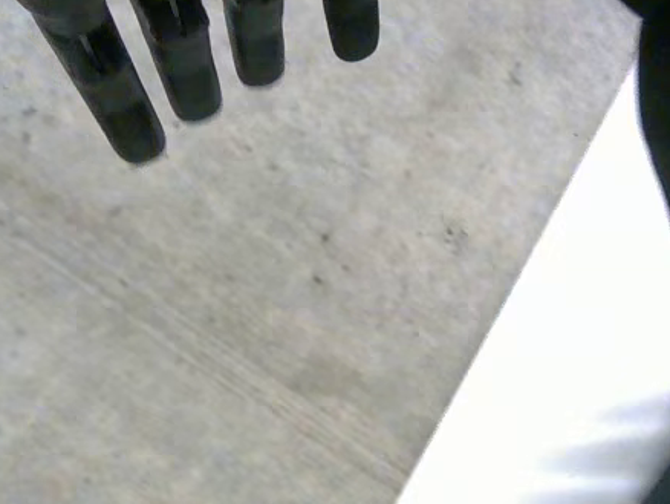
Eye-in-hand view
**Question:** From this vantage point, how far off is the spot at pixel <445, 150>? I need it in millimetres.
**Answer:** 586 millimetres or so.

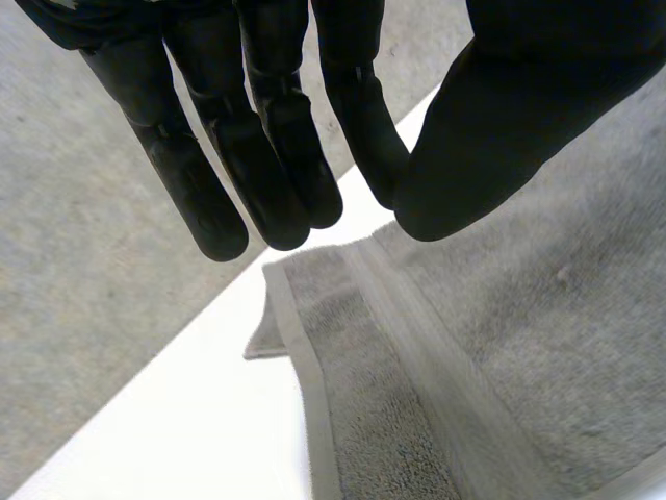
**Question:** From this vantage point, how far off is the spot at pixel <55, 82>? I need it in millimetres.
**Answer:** 488 millimetres or so.

